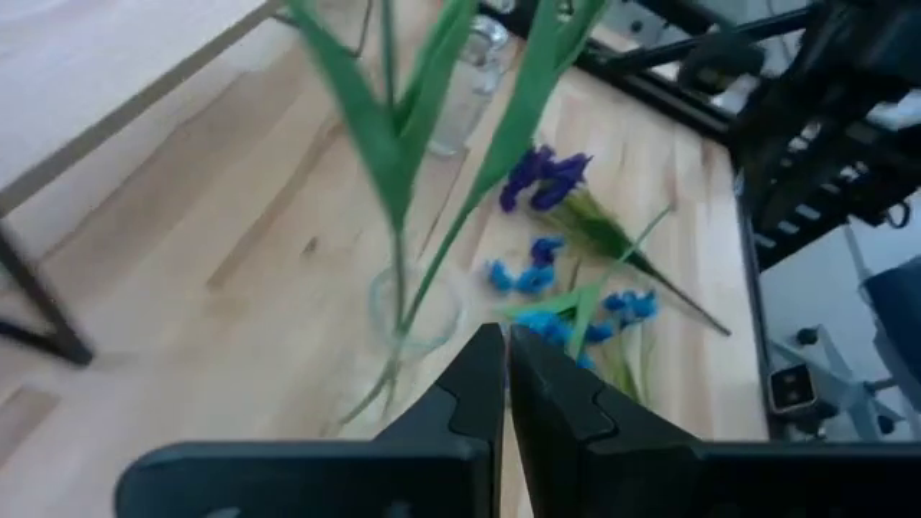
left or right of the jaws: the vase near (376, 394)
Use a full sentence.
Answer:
To reach the vase near (376, 394), the hand has to go left.
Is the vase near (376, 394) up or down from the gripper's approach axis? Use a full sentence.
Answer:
In gripper coordinates, pointing straight at the vase near (376, 394) requires the gripper to move down.
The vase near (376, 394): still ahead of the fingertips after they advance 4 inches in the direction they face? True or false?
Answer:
True
